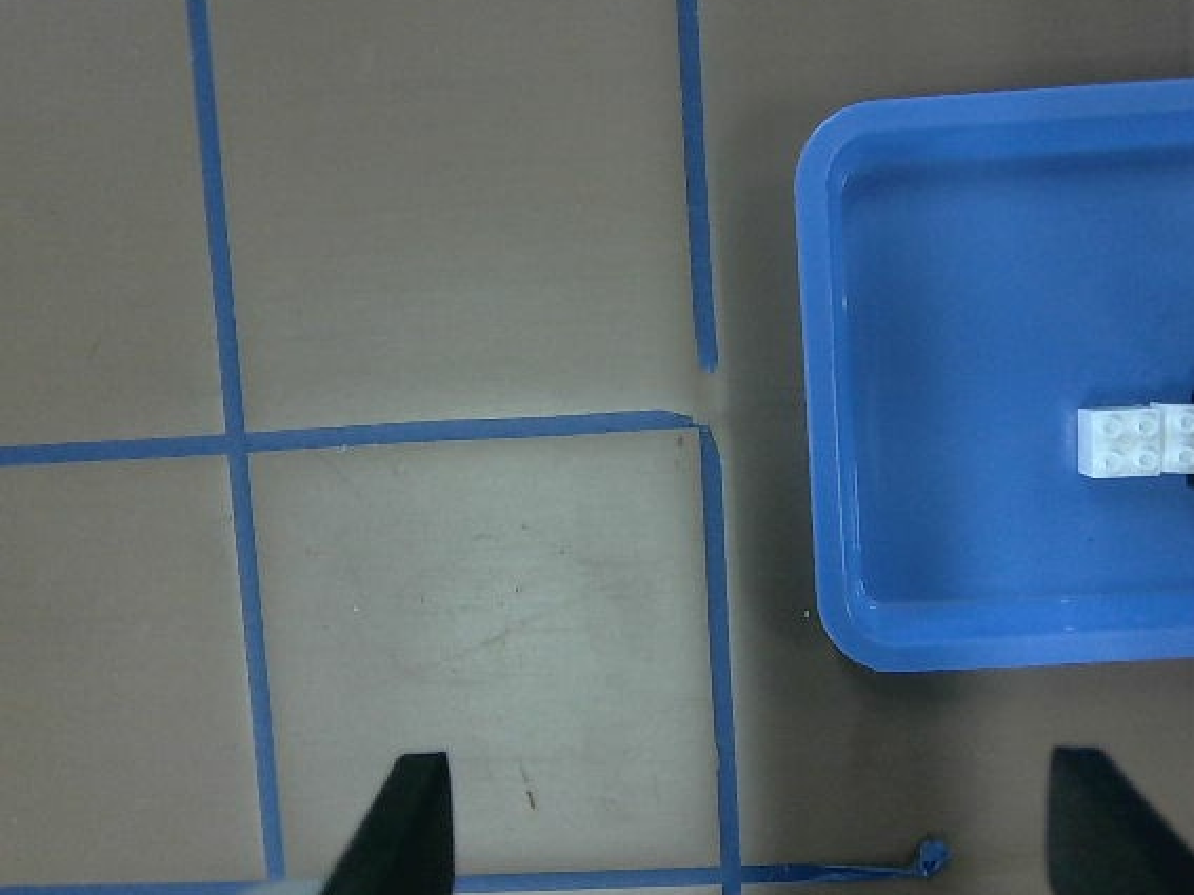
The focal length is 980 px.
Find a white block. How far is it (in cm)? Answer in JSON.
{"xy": [1121, 439], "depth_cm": 46.3}
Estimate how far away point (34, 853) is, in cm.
52.3
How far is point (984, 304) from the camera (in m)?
0.479
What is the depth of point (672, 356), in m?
0.489
